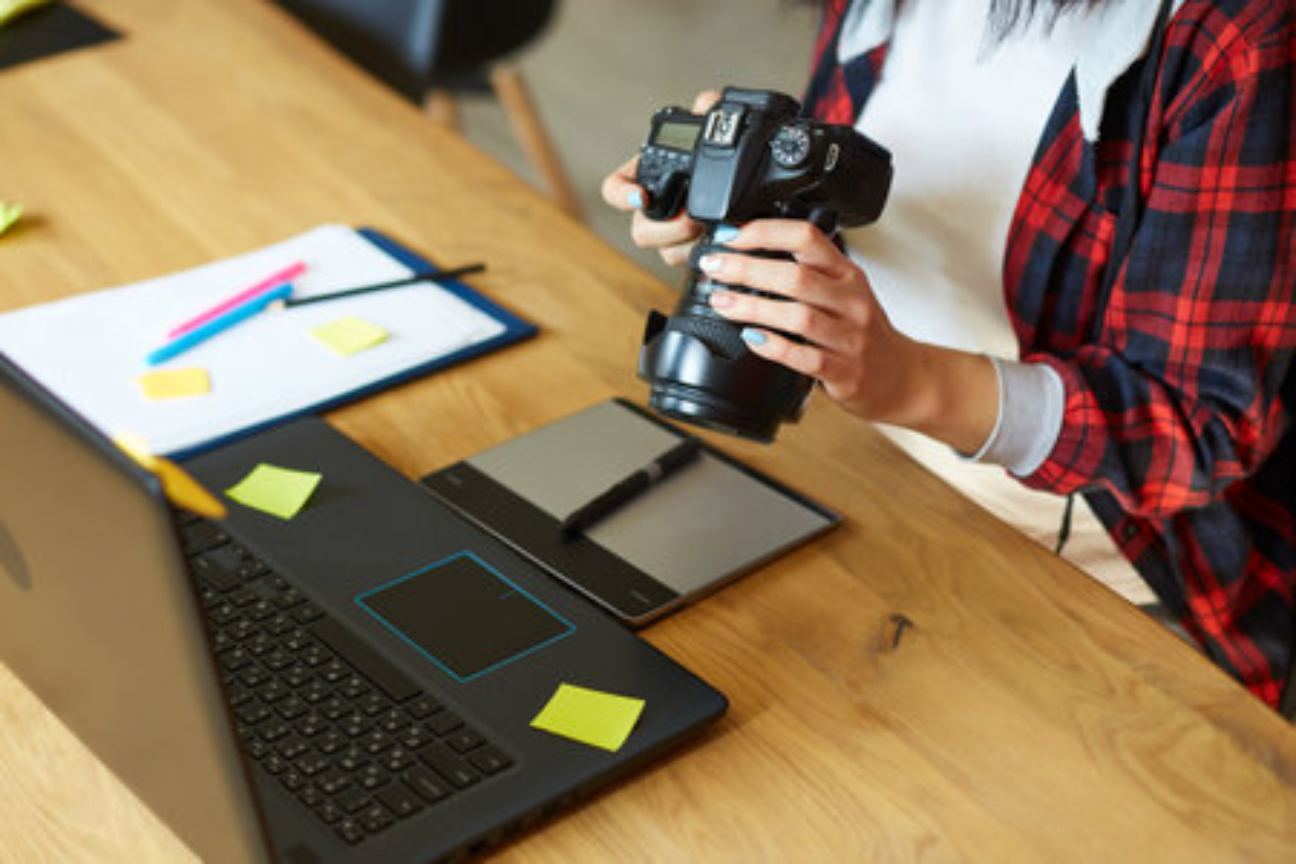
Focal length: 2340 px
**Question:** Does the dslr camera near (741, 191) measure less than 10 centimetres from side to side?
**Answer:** no

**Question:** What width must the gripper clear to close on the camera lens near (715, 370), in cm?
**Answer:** Somewhere near 9.0 centimetres.

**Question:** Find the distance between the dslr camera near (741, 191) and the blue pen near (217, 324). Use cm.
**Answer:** It's about 43.8 centimetres.

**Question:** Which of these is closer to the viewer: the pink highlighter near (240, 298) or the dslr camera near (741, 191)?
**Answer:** I'd say the dslr camera.

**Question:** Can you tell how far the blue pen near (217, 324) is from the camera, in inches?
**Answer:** 64.6 inches or so.

